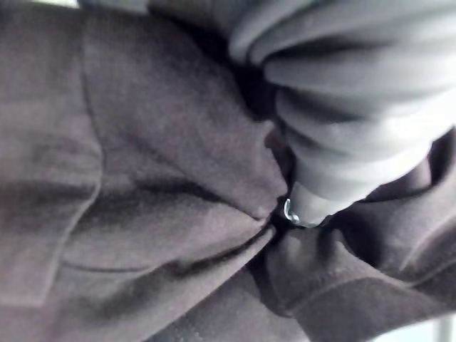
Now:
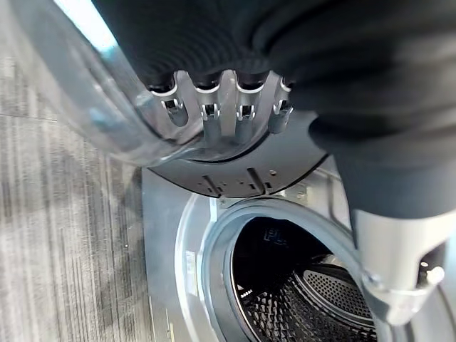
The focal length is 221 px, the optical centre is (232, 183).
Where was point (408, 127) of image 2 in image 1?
moved
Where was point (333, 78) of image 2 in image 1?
on the gripper
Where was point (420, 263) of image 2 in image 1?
moved
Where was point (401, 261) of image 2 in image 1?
moved
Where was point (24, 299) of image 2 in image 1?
out of view
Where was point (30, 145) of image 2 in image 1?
out of view
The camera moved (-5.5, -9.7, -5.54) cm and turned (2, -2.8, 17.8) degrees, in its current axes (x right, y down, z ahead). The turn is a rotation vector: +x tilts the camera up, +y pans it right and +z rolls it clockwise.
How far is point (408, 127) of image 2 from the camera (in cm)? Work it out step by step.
In image 1: it moved, so can't triangulate
Depth by eye ≈ 5.3 cm
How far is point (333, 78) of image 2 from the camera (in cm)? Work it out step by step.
In image 1: it moves with the camera, so can't triangulate
Depth by eye ≈ 5.6 cm
